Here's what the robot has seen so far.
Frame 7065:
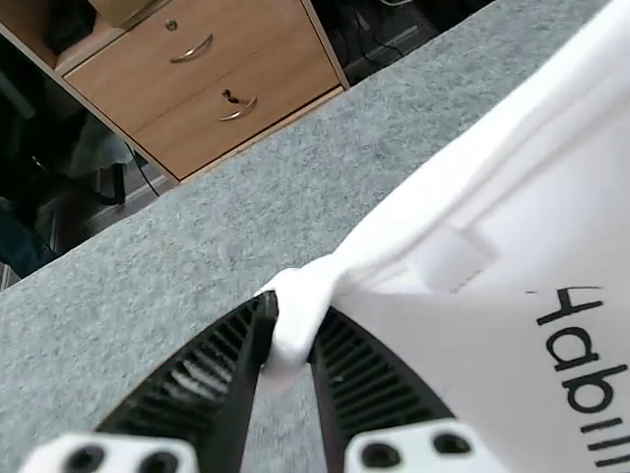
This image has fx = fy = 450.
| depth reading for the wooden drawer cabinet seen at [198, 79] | 1073 mm |
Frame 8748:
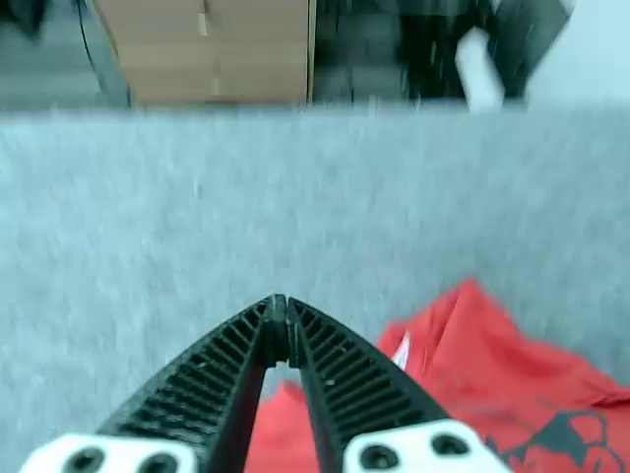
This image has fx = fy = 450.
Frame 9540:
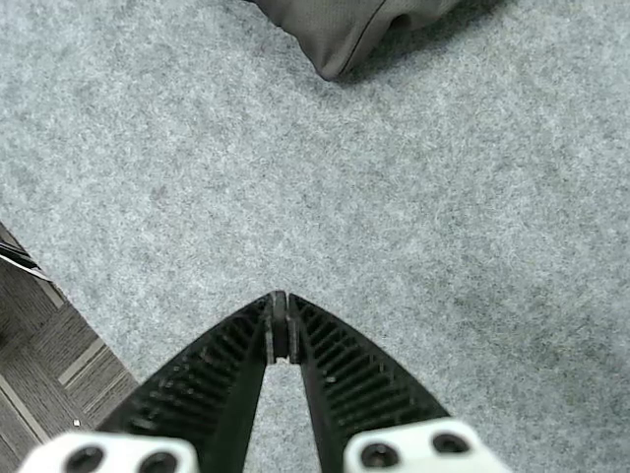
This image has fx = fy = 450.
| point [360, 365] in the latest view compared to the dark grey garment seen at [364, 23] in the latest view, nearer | point [360, 365] in the latest view |
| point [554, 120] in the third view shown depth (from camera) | 197 mm |
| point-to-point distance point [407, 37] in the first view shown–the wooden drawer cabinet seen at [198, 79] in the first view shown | 582 mm |
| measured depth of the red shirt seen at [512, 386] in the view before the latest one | 322 mm |
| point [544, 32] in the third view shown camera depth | 195 mm |
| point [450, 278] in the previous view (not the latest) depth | 362 mm |
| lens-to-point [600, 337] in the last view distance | 195 mm |
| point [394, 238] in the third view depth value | 217 mm |
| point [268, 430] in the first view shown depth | 240 mm |
